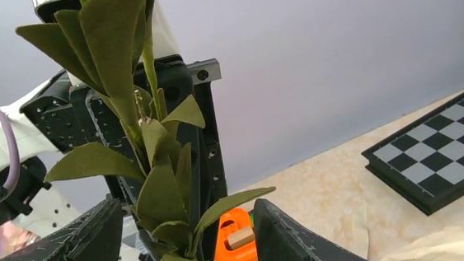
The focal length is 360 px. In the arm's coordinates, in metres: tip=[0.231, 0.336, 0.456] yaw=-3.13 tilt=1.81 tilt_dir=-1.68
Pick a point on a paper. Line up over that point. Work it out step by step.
Paper: pixel (445, 258)
Going straight down, the gripper lands: below the image
Error right in the image ≈ 0.181 m
Error up in the image ≈ 0.173 m
Image right, in the arm's axes = (cos(yaw), sin(yaw)) = (cos(-3.13), sin(-3.13)) = (-1.000, -0.012)
Image up, in the arm's axes = (-sin(yaw), cos(yaw)) = (0.012, -1.000)
Move = error right · image right + error up · image up = 0.181 · (-1.000, -0.012) + 0.173 · (0.012, -1.000) = (-0.179, -0.175) m
New position = tip + move = (0.231, 0.336) + (-0.179, -0.175) = (0.052, 0.161) m
Length of the move = √((-0.179)² + (-0.175)²) = 0.250 m
Lined up before the move (within 0.02 m)? 0.250 ≥ 0.02, so no
